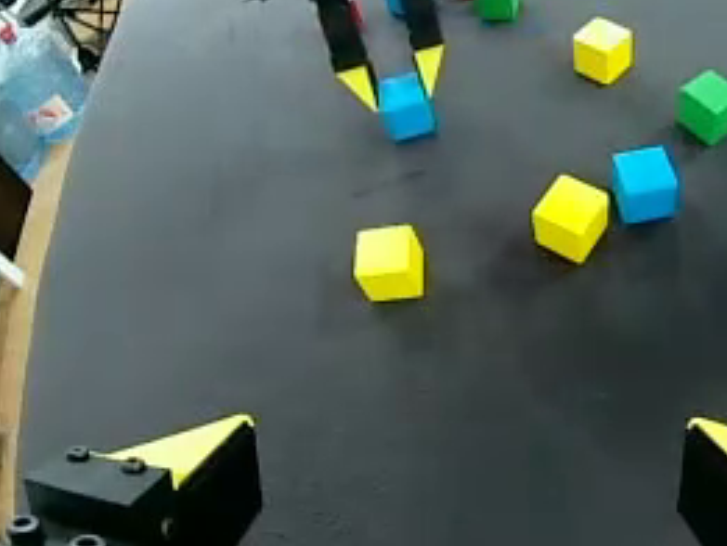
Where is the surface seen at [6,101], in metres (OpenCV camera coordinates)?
(-1.359, -0.580, 1.833)

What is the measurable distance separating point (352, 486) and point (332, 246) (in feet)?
0.488

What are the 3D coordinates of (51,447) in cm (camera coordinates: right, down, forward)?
(-22.4, 12.5, 36.1)

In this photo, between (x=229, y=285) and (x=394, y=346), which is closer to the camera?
(x=394, y=346)

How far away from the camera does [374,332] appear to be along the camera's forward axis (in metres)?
0.327

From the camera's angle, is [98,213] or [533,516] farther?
[98,213]

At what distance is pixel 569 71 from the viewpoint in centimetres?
37.9

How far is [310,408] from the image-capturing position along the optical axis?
1.036ft

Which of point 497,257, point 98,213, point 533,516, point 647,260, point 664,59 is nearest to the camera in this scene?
point 533,516

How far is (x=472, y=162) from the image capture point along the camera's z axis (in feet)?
1.196

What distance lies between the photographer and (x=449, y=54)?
0.425 metres

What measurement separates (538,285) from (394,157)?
0.456ft

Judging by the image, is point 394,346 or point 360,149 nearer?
point 394,346

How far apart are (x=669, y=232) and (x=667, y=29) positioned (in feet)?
0.615

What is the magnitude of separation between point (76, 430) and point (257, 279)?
16.9 centimetres

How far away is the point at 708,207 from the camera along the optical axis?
29.3 cm

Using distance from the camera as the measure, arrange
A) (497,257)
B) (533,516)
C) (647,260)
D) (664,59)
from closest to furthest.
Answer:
(533,516) < (647,260) < (497,257) < (664,59)

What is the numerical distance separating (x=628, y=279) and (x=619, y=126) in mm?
113

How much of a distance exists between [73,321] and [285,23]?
33.0 cm

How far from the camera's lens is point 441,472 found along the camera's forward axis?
275 mm

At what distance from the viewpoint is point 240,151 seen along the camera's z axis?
443 mm

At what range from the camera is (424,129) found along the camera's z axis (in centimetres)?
38.2

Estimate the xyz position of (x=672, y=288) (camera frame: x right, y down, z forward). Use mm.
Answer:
(161, 11, 279)
